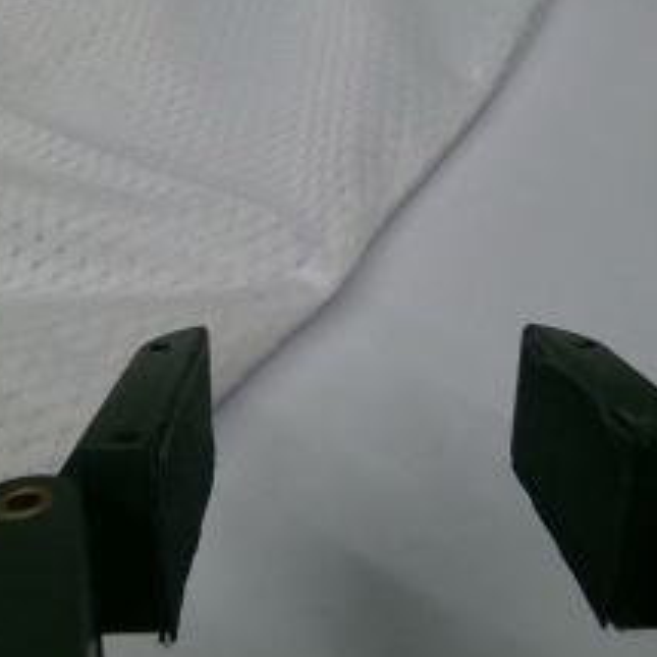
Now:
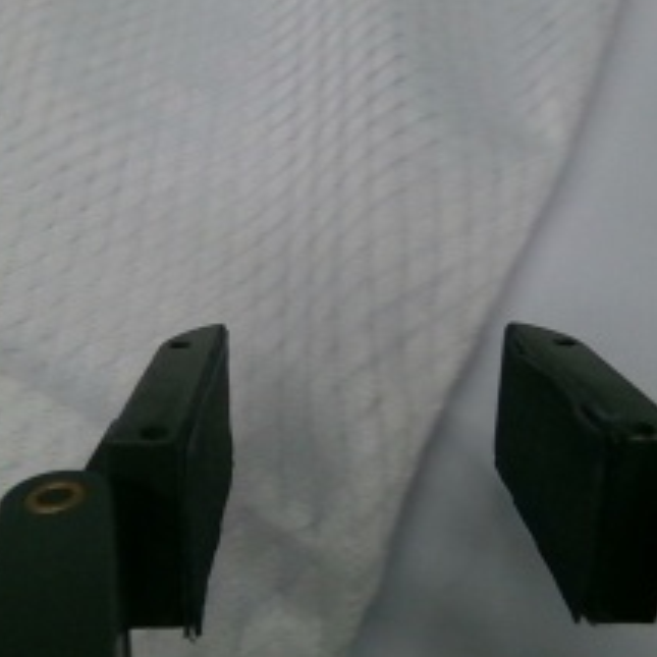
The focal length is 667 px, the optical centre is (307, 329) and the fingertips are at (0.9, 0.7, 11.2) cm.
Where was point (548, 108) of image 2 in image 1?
[477, 69]
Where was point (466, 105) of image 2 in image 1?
[425, 70]
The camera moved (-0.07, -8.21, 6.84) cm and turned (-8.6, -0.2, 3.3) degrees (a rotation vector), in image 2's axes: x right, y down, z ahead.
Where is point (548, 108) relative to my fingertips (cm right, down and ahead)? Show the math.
Same point in image 1: (477, 69)
Lens distortion: small
Corrected for the turn = (477, 69) rotated by (8.6, 0.2, -3.3) degrees = (473, -65)
Shift in y = -65 - 108 = -173 px
Pixels from centre = -65 - 329 = -394 px
Depth = (focal length * move down - pixels from centre * move ahead) / shift = (667 * (-8.21) - (-394) * 6.84) / (-173) = (-5476.07 - (-2694.96)) / (-173) = -2781.11 / (-173) = 16.1 cm
Right of the camera = (x - centre x) * depth / focal length = (548 - 307) * 16.1 / 667 = 5.8 cm
Down from the camera = (y - centre y) * depth / focal length = (108 - 329) * 16.1 / 667 = -5.3 cm
From the fingertips = (right, down, depth) - fingertips = (5.8, -5.3, 16.1) - (0.9, 0.7, 11.2) = (4.9, -6.0, 4.9) cm
Between the fingers? no
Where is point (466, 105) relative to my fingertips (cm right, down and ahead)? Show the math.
Same point in image 1: (425, 70)
Lens distortion: small
Corrected for the turn = (425, 70) rotated by (8.6, 0.2, -3.3) degrees = (417, -61)
Shift in y = -61 - 105 = -166 px
Pixels from centre = -61 - 329 = -390 px
Depth = (focal length * move down - pixels from centre * move ahead) / shift = (667 * (-8.21) - (-390) * 6.84) / (-166) = (-5476.07 - (-2667.6)) / (-166) = -2808.47 / (-166) = 16.9 cm
Right of the camera = (x - centre x) * depth / focal length = (466 - 307) * 16.9 / 667 = 4.0 cm
Down from the camera = (y - centre y) * depth / focal length = (105 - 329) * 16.9 / 667 = -5.7 cm
From the fingertips = (right, down, depth) - fingertips = (4.0, -5.7, 16.9) - (0.9, 0.7, 11.2) = (3.1, -6.4, 5.7) cm
Between the fingers? no
